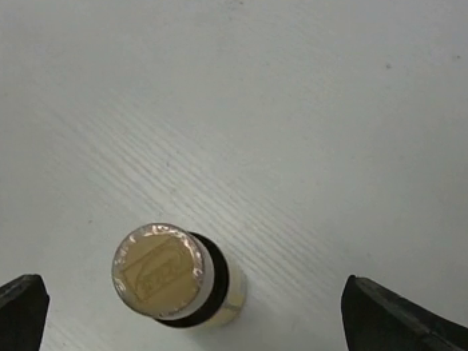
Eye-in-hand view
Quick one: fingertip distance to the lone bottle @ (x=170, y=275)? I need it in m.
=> 0.008 meters
